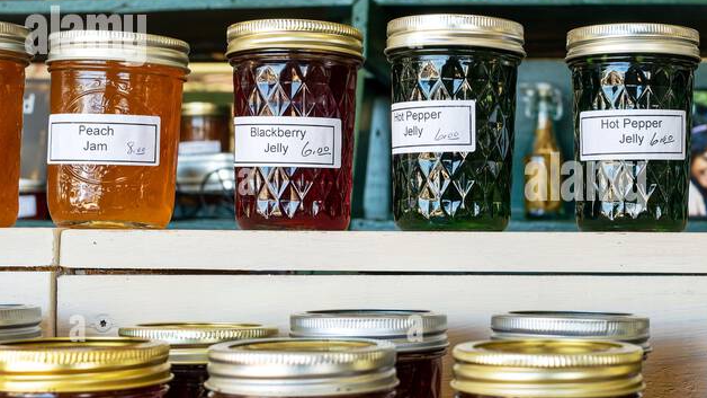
Query: Let me know the length of the silver jar lid located at [302, 368]. Use cm. Leave out the unit.
Result: 7.1
Query: Distance of the gold jar lid located at [71, 365] from the lens in cm? Leave out the unit.
Result: 64.8
Query: camera to the silver jar lid located at [302, 368] distance pls
Use cm. Leave out the unit.
Result: 63.8
